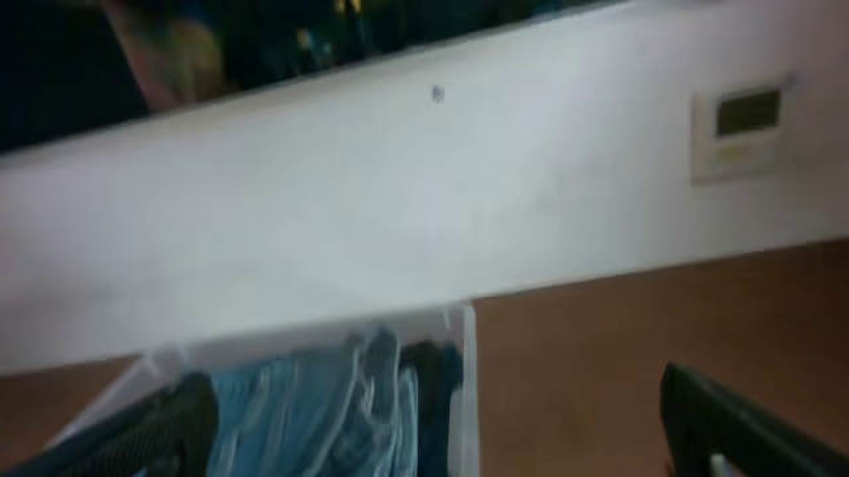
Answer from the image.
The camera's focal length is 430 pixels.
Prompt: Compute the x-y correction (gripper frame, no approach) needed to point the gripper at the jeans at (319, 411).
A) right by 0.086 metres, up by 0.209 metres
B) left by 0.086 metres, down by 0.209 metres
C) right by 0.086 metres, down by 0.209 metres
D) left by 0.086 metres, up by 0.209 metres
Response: B)

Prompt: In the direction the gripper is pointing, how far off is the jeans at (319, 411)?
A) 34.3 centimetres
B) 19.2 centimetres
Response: B)

